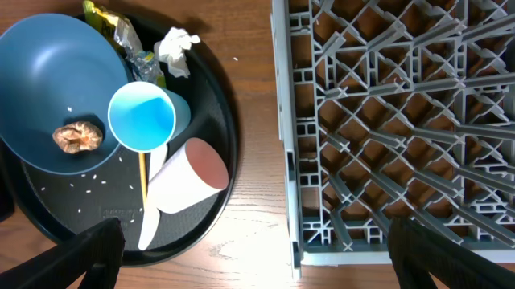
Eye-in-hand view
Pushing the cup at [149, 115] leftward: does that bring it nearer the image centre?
No

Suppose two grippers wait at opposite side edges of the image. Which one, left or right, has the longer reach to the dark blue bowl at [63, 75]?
Right

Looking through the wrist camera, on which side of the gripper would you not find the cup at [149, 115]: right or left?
Right

